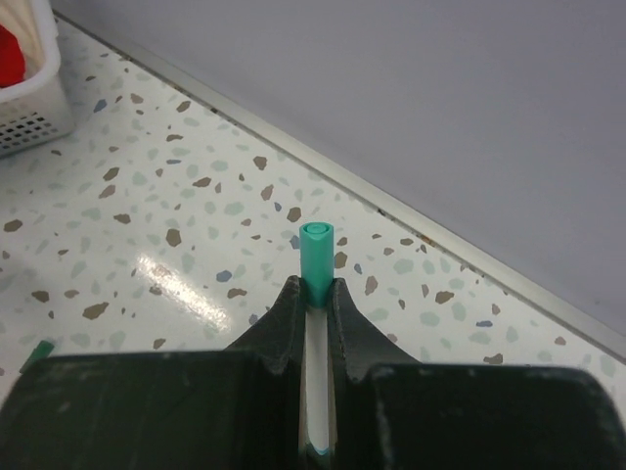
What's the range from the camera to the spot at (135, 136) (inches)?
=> Its depth is about 17.9 in.
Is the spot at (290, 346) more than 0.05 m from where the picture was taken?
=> yes
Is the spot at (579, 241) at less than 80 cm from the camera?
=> yes
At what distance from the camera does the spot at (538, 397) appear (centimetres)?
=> It's 3.2 cm away.
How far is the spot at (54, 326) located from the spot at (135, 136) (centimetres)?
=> Just about 22.7 cm.
